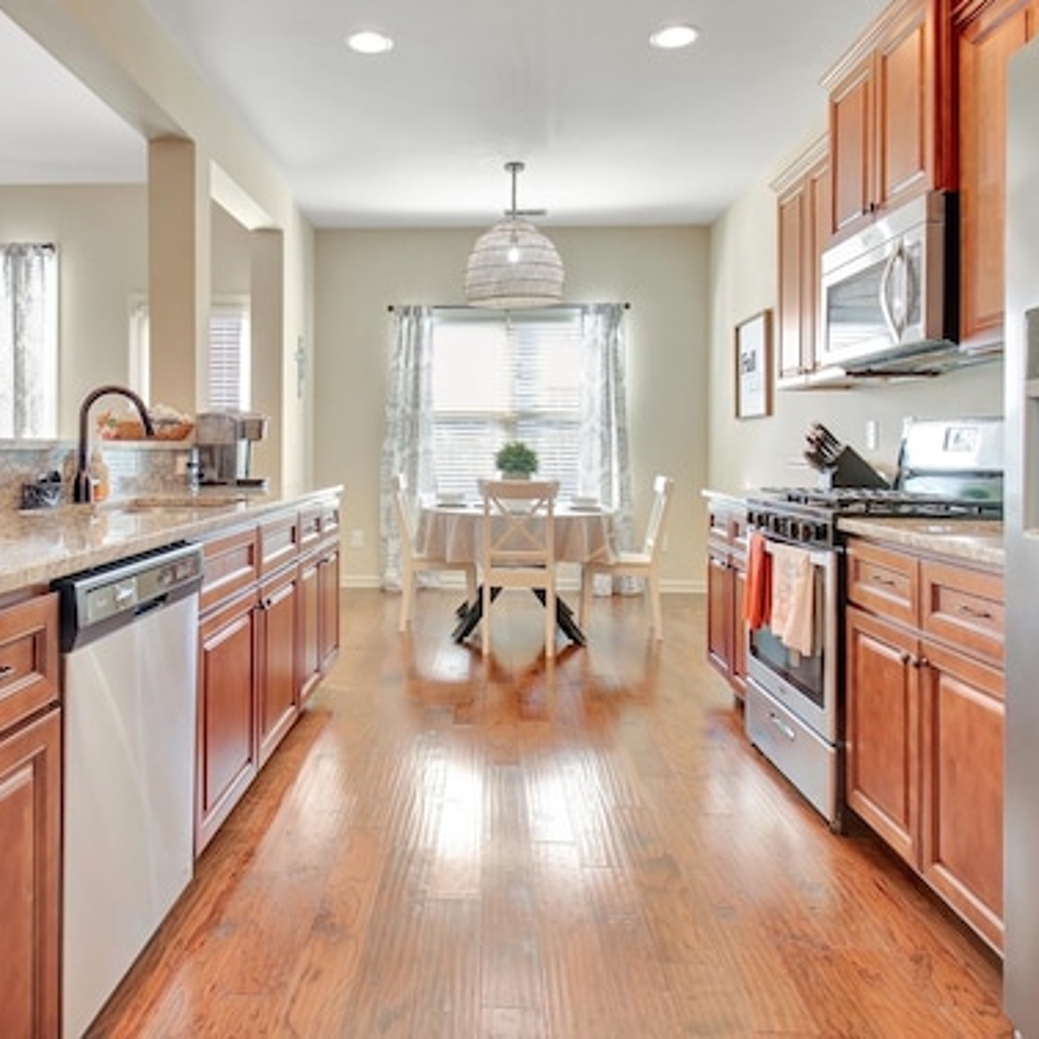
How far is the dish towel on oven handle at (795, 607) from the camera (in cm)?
253.3
